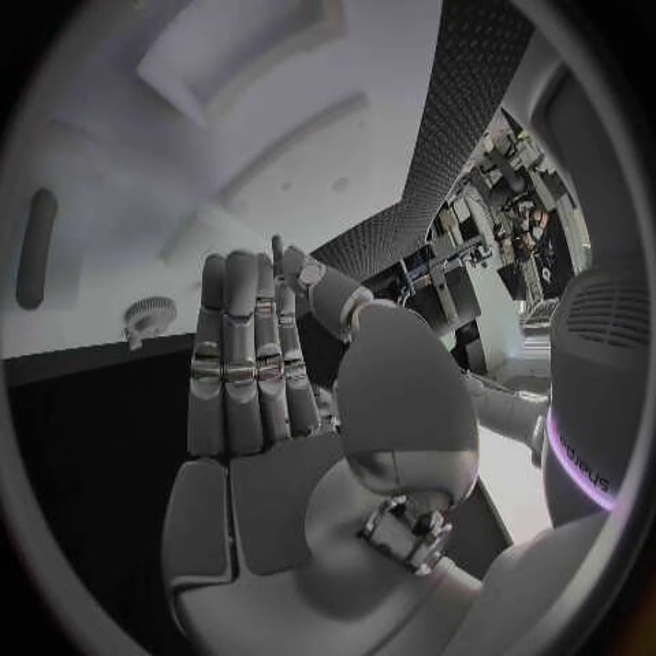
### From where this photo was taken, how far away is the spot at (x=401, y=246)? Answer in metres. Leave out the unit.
0.465

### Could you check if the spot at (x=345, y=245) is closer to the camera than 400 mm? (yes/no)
yes

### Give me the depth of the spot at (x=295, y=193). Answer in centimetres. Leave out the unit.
13.5

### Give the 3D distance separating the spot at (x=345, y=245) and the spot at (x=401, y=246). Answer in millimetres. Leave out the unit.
251

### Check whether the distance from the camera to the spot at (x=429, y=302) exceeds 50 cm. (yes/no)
yes

